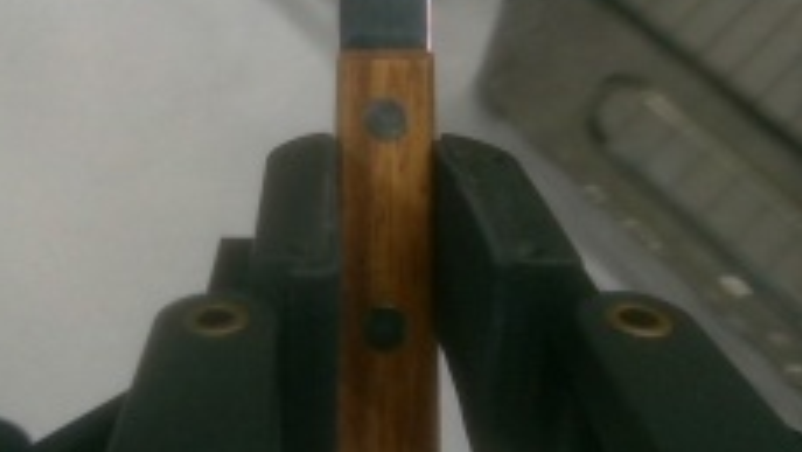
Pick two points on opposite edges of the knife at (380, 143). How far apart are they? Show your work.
True span ≈ 1.1 cm
Opposite edges: (341, 143), (432, 143)
Apparent span = 432 - 341 = 91 px
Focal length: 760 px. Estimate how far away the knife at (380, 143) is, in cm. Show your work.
Distance = focal length · true span / apparent span = 760 · 1.1 / 91 = 9.2 cm
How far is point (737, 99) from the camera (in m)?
0.138
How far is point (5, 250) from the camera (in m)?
0.209
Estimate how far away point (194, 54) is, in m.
0.230
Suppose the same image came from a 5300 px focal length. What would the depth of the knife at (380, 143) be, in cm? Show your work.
Distance = focal length · true span / apparent span = 5300 · 1.1 / 91 = 64.1 cm
